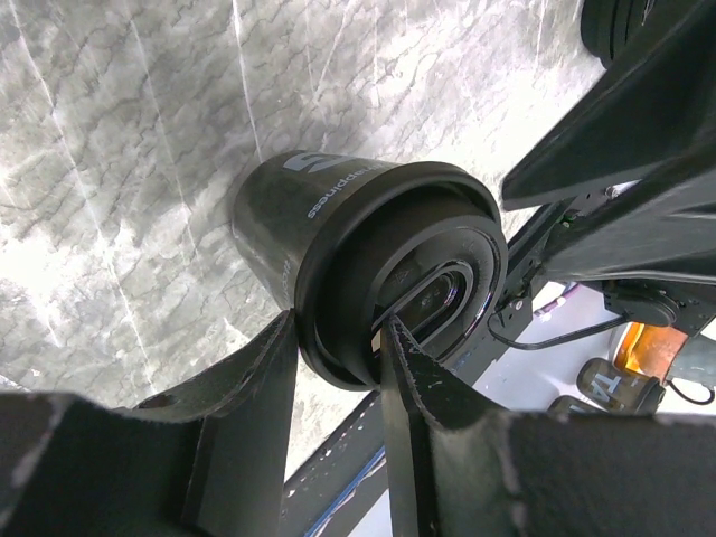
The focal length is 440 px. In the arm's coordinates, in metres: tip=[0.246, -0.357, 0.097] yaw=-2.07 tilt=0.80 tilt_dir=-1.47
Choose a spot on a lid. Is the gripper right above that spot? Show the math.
Lid: at (392, 269)
Spot straight below the gripper: (262, 268)
Error right in the picture ≈ 0.011 m
Error up in the picture ≈ 0.021 m
Picture right, in the arm's axes = (cos(yaw), sin(yaw)) = (cos(-2.07), sin(-2.07)) = (-0.479, -0.878)
Picture up, in the arm's axes = (-sin(yaw), cos(yaw)) = (0.878, -0.479)
Move = error right × picture right + error up × picture up = 0.011 × (-0.479, -0.878) + 0.021 × (0.878, -0.479) = (0.013, -0.020) m
Target = tip + move = (0.246, -0.357) + (0.013, -0.020) = (0.259, -0.377) m
Distance to move = √(0.013² + (-0.020)²) = 0.024 m
Lined up (within 0.02 m)? 0.024 ≥ 0.02, so no
